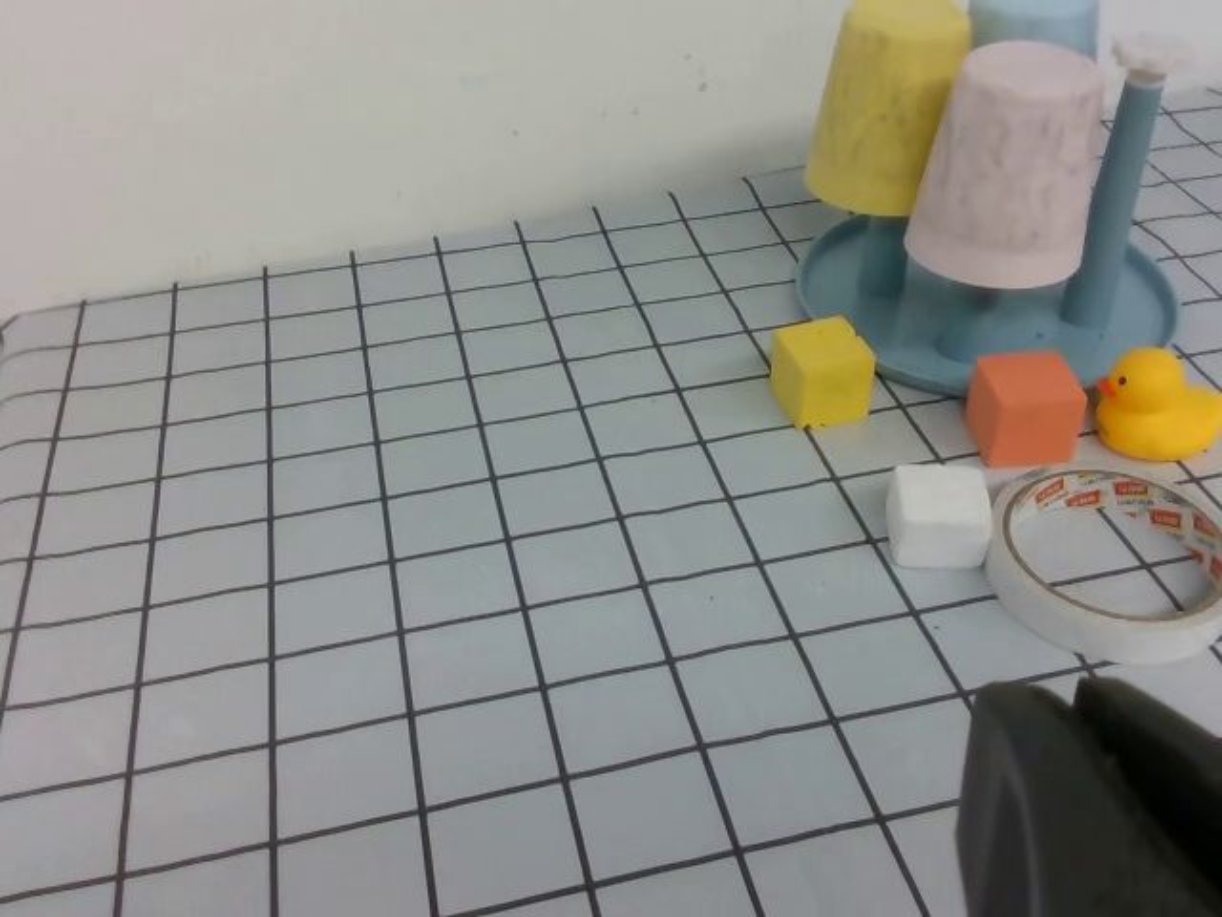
Query: I'm about to grab the yellow cube near x=821, y=358. How wide is it?
Result: 4.6 cm
Query: Please compute the straight-line distance between the orange cube near x=1024, y=396 and the tape roll near x=1110, y=635.
Result: 11.3 cm
Query: Which is the more faraway one, the yellow cube near x=821, y=358 or the tape roll?
Result: the yellow cube
